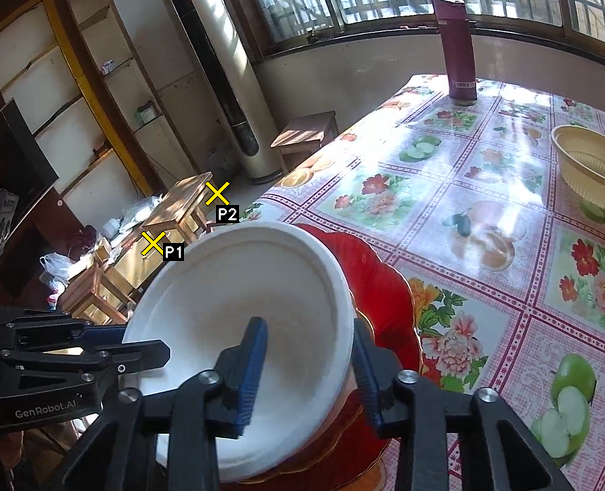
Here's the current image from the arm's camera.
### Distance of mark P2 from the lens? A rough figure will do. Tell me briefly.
Roughly 136 cm.

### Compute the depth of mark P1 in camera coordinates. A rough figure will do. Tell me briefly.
150 cm.

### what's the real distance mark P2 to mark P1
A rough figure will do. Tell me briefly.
Around 55 cm.

